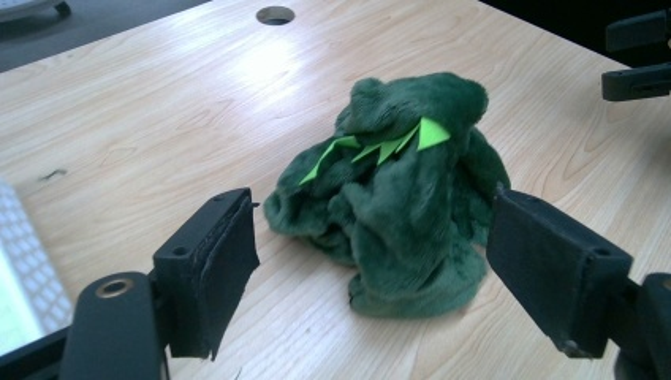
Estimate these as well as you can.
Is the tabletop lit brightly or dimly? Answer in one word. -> Brightly
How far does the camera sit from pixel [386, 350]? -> 21.1 centimetres
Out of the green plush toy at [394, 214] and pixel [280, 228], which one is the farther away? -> Pixel [280, 228]
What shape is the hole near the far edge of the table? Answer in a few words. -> Round
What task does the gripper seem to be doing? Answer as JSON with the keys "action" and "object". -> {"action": "reaching to grasp", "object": "dark green plush item"}
